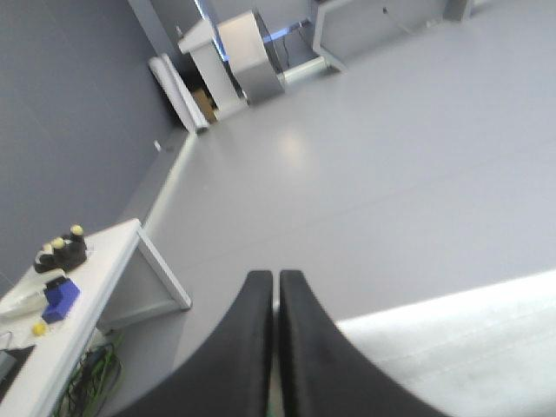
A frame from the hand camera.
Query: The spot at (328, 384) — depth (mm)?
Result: 67 millimeters.
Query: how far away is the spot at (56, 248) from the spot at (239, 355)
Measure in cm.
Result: 206.5 centimeters.
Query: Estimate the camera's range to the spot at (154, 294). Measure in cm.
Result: 254.0 centimeters.
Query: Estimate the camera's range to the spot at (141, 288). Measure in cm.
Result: 252.4 centimeters.
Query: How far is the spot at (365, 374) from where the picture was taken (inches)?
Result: 2.8 inches.
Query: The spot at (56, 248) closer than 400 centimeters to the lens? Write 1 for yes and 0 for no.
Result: 1
